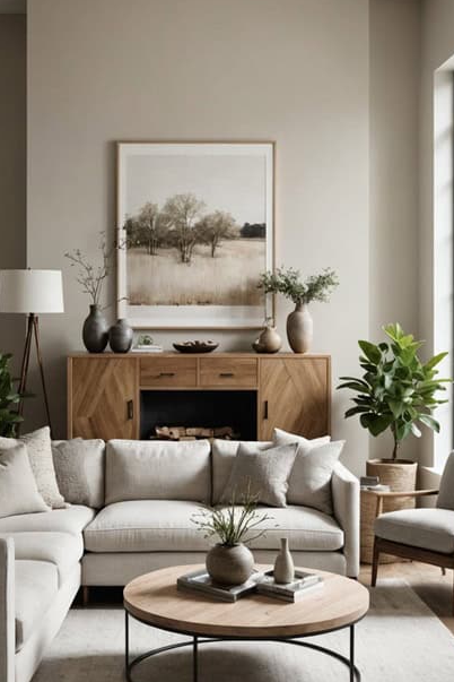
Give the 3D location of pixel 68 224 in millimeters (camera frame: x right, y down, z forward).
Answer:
(-1153, -845, 6686)

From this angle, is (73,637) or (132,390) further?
(132,390)

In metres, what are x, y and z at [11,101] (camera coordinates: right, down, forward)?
(-1.67, -1.86, 7.16)

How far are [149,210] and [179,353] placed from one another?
1.09 metres

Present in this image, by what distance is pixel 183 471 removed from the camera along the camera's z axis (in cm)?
546

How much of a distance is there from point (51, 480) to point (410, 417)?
2.44m

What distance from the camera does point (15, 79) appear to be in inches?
282

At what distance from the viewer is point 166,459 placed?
5490 millimetres

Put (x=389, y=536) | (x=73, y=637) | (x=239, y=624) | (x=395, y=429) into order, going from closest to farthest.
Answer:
1. (x=239, y=624)
2. (x=73, y=637)
3. (x=389, y=536)
4. (x=395, y=429)

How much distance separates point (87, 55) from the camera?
21.9 feet

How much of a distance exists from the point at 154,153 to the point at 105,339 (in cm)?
141

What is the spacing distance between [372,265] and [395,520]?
7.98 ft

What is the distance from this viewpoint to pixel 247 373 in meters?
6.29

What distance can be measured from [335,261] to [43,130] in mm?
2315

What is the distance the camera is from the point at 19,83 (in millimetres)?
7145

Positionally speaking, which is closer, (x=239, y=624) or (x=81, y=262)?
(x=239, y=624)

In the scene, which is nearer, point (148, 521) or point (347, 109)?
point (148, 521)

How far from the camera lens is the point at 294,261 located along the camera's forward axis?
6.73 metres

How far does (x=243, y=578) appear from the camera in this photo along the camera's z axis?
3797mm

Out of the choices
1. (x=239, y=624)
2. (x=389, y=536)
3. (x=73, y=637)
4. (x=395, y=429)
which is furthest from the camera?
(x=395, y=429)

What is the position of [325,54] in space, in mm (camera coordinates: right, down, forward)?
(713, -2064, 6713)

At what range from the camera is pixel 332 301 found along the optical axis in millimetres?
6708

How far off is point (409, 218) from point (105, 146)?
2.32 m
